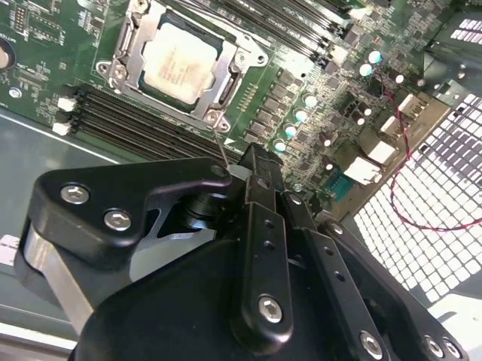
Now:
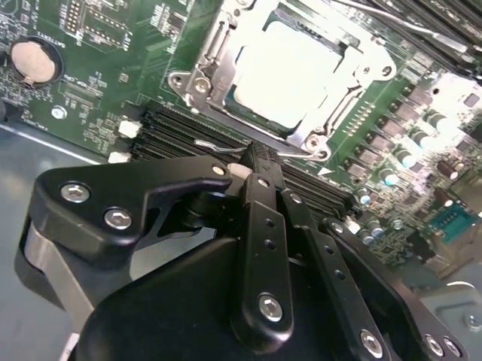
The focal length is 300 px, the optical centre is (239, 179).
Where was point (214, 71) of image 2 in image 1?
[127, 61]
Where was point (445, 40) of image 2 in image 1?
[299, 37]
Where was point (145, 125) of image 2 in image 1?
[79, 102]
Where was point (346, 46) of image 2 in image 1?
[223, 40]
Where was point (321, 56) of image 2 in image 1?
[204, 48]
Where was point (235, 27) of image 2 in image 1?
[138, 27]
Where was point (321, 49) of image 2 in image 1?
[203, 43]
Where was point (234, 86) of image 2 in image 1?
[143, 71]
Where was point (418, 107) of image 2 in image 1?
[291, 88]
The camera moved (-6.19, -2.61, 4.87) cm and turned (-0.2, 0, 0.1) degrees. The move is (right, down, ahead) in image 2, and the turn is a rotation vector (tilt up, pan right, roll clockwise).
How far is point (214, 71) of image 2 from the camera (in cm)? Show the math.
In image 1: (127, 61)
Lens distortion: small
Corrected for the turn = (127, 61) rotated by (0.2, 0, -0.1) degrees = (127, 60)
Parallax in x = 127 - 214 = -87 px
Pixels from centre = 127 - 239 = -112 px
Depth = (focal length × move right - pixels from centre × move ahead) / parallax = (300 × (-6.19) - (-112) × 4.87) / (-87) = (-1857 - (-545.44)) / (-87) = -1311.56 / (-87) = 15.1 cm
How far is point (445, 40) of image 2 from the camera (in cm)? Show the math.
In image 1: (299, 37)
Lens distortion: small
Corrected for the turn = (299, 37) rotated by (0.2, 0, -0.1) degrees = (299, 36)
Parallax in x = 299 - 445 = -146 px
Pixels from centre = 299 - 239 = 60 px
Depth = (focal length × move right - pixels from centre × move ahead) / parallax = (300 × (-6.19) - 60 × 4.87) / (-146) = (-1857 - 292.2) / (-146) = -2149.2 / (-146) = 14.7 cm
